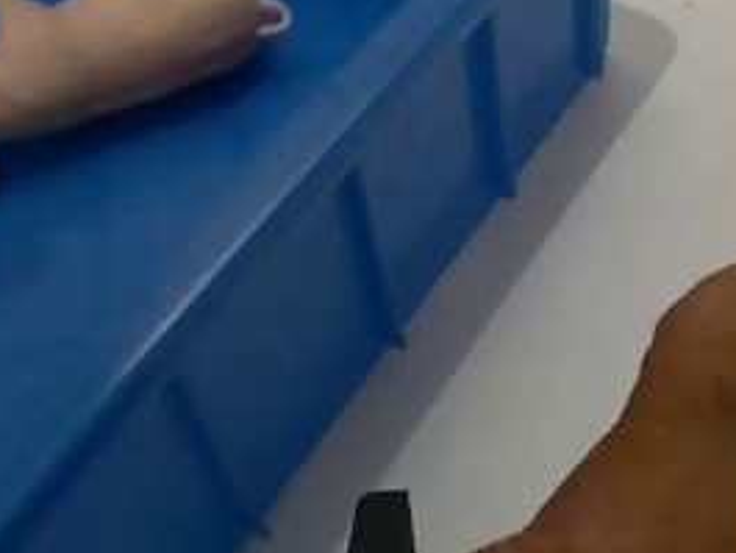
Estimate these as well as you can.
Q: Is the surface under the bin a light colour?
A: Yes, the surface under the bin is white or pale grey.
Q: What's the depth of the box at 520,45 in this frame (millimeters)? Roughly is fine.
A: 229 mm from the camera.
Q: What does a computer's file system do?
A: It organises how files are stored, named and found on a storage drive.
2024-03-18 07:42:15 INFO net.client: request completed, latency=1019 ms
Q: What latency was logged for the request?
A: 1019 ms
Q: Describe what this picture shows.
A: A blue plastic bin with ribbed sides sits on a white surface, with a beige object partly visible inside it and a brown shape at the right edge.
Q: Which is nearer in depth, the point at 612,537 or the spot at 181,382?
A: The point at 612,537, it seems.
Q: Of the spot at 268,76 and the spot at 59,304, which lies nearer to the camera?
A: The spot at 59,304.
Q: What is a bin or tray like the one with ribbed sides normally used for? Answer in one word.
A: Storage
